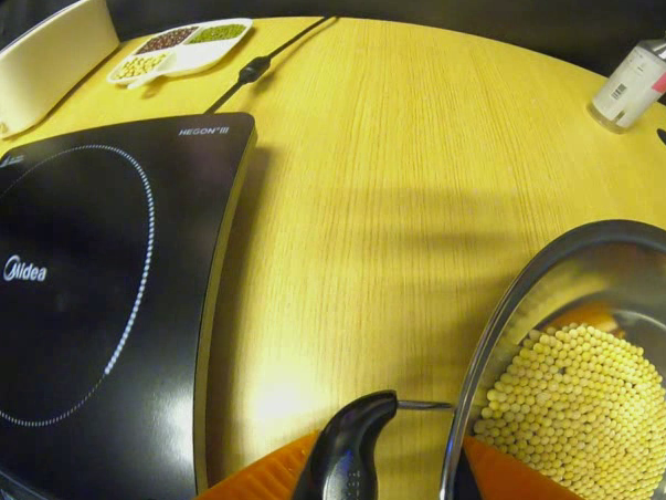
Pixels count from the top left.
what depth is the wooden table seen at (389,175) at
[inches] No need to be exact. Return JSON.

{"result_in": 10}

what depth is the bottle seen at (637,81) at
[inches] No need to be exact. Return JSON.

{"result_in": 8}

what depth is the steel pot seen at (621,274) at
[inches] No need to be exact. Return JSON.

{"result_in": 6}

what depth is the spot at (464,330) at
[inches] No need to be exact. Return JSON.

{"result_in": 8}

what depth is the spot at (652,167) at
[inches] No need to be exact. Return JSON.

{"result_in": 10}

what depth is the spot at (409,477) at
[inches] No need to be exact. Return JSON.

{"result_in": 6}

